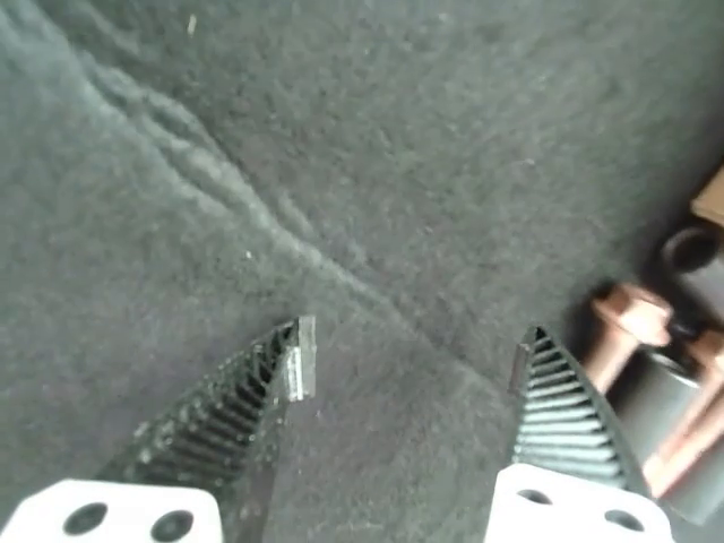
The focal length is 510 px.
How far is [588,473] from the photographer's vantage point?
8.1 centimetres

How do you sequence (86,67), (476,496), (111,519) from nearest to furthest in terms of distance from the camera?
(111,519) < (86,67) < (476,496)

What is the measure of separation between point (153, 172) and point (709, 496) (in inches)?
7.12

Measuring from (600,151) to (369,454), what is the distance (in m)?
0.10

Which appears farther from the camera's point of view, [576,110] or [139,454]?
[576,110]

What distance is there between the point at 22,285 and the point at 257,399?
0.198 feet

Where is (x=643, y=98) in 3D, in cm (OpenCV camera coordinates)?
(6.8, -3.8, 12.0)

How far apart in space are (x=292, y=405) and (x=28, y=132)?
0.09m

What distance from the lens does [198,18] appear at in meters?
0.10

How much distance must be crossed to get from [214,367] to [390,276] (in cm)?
4.9

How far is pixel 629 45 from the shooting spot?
11.5 centimetres

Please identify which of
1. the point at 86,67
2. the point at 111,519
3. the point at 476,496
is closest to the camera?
the point at 111,519

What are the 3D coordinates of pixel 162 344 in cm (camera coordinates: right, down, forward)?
(-4.6, 1.9, 12.4)

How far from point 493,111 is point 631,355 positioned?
0.261ft

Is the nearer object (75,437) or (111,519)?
(111,519)

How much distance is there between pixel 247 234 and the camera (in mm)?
118

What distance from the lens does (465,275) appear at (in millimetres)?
129

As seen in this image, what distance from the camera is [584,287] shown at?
0.14 meters

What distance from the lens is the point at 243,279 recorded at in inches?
4.79

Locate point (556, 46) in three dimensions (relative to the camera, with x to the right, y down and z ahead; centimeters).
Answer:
(4.5, -4.8, 11.3)

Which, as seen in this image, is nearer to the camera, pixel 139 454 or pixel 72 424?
pixel 139 454

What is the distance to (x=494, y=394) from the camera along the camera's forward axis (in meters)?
0.14

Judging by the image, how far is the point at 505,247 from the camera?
12.8cm
